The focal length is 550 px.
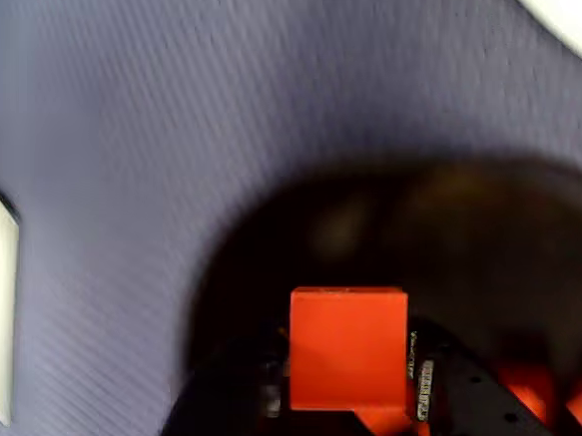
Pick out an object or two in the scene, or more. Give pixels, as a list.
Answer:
- held cube (347,335)

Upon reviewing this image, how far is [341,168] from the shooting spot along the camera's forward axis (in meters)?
0.213

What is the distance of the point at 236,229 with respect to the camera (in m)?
0.226

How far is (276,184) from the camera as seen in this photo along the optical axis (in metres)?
0.220

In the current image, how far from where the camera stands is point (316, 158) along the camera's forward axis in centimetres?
21.4
